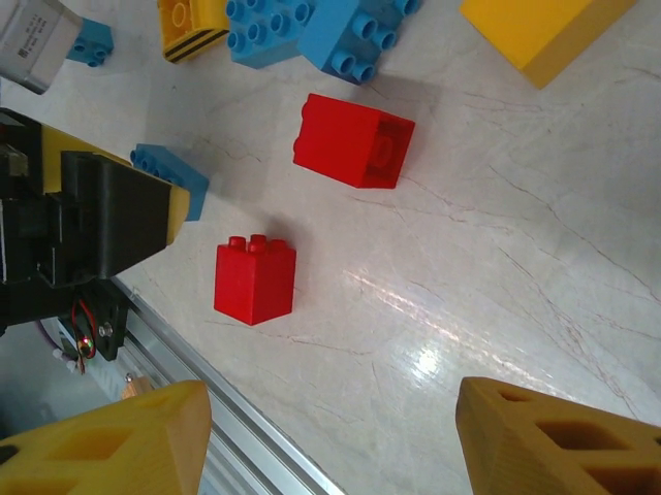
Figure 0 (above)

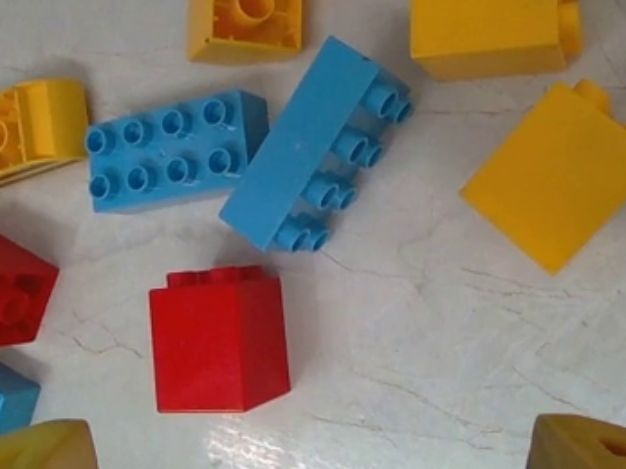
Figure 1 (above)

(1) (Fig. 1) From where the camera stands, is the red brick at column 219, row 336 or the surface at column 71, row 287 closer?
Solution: the red brick at column 219, row 336
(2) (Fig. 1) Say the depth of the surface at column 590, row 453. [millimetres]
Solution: about 80 millimeters
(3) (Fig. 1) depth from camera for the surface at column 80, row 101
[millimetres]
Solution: about 268 millimeters
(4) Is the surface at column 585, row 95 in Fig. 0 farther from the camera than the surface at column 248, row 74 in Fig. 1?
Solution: nope
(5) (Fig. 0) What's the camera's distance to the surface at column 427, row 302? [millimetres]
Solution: about 187 millimeters
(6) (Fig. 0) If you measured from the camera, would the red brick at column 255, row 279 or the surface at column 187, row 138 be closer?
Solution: the red brick at column 255, row 279
